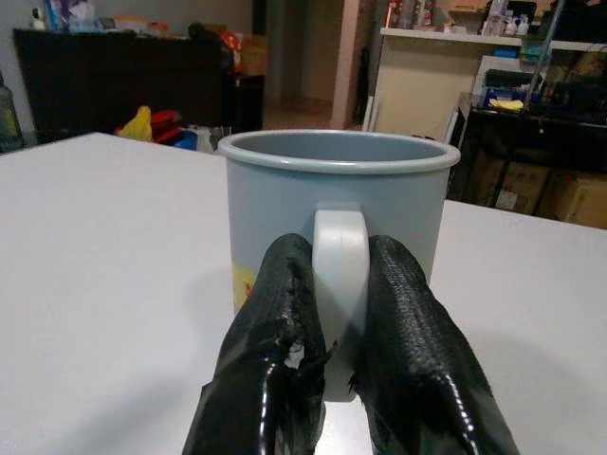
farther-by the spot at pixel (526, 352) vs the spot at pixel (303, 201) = 187 mm
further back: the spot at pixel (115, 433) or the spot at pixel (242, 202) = the spot at pixel (115, 433)
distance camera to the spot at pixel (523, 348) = 294 mm
